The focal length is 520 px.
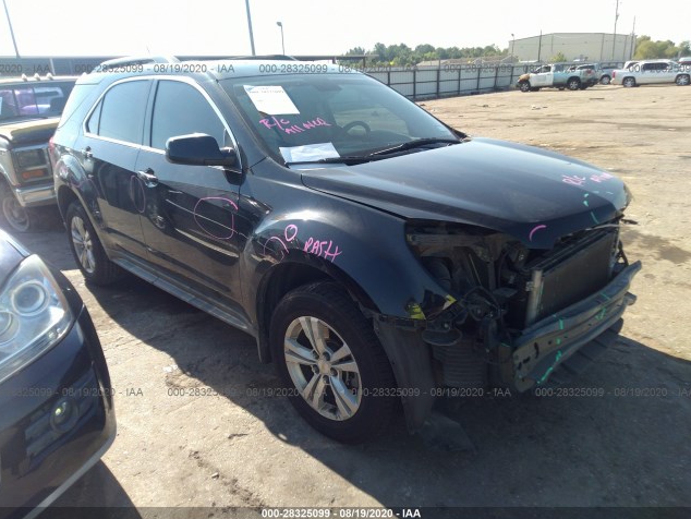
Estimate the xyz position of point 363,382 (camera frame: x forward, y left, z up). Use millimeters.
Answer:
(2344, -82, -557)

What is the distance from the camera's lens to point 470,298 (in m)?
2.18

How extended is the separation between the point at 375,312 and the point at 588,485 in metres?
1.25

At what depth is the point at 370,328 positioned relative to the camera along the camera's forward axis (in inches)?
90.4

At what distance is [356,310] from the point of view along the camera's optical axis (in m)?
2.33

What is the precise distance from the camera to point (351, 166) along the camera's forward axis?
273cm

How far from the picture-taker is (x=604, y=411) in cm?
281

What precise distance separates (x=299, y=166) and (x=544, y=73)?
38.6 metres

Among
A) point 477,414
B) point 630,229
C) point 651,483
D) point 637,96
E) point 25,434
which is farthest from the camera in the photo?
point 637,96

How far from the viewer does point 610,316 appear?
2.71m

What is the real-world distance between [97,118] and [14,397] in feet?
10.2

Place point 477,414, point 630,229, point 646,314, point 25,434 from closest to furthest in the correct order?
point 25,434 < point 477,414 < point 646,314 < point 630,229

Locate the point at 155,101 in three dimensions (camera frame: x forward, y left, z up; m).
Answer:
(3.58, 1.32, 1.09)

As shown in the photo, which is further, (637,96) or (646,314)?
(637,96)

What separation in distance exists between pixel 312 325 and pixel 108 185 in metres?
2.32

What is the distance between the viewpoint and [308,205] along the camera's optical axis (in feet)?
8.19

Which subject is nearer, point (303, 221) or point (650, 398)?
point (303, 221)

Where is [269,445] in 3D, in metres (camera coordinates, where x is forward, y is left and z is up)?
(2.67, 0.39, -0.96)

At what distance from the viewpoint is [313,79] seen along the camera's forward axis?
140 inches

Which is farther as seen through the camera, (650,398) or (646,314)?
(646,314)

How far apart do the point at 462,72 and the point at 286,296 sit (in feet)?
126

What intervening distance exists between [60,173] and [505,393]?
420cm

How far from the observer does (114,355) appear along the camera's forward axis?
3.62 m
